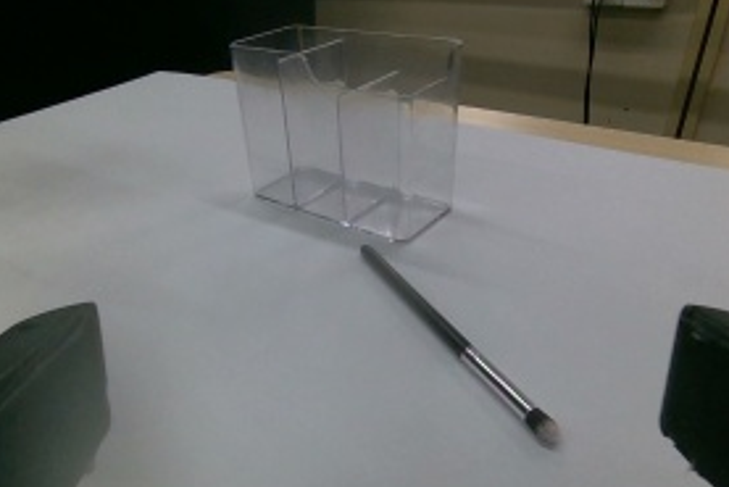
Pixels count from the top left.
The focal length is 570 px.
For the organizer, the width is 130 millimetres.
